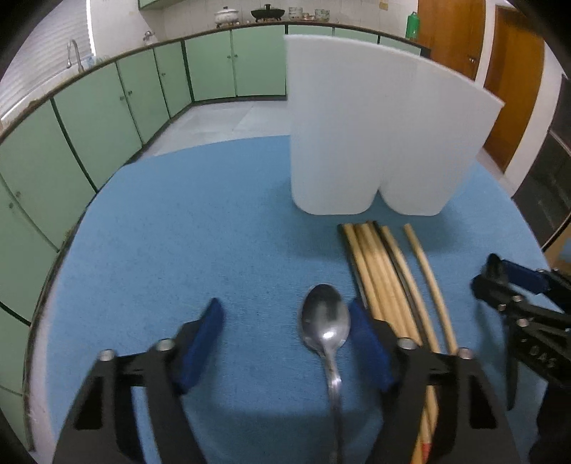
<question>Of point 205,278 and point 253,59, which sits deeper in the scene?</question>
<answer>point 253,59</answer>
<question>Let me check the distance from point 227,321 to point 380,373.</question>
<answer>83 millimetres</answer>
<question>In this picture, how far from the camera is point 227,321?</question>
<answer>114 millimetres</answer>
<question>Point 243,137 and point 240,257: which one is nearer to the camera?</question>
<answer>point 240,257</answer>
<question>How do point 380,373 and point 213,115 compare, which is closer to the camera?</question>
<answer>point 380,373</answer>
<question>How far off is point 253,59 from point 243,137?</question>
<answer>890 millimetres</answer>
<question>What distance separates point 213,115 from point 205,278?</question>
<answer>1833 millimetres</answer>
